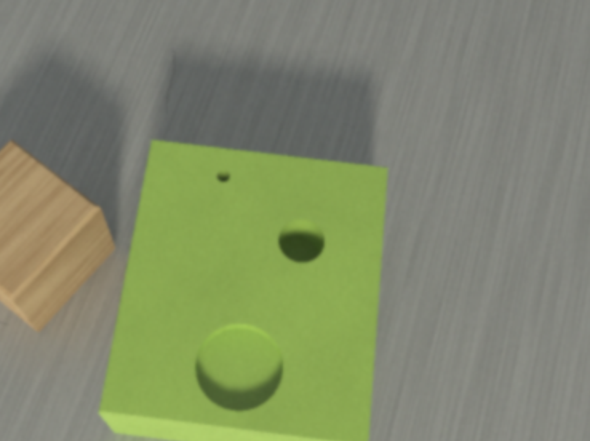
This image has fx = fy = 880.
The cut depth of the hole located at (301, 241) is 1.8 cm.
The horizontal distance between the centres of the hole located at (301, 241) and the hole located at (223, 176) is 3.6 cm.
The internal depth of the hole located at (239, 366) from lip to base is 0.5 cm.
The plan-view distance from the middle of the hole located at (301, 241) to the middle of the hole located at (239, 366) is 4.8 cm.
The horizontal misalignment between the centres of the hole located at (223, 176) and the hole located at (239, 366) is 6.7 cm.
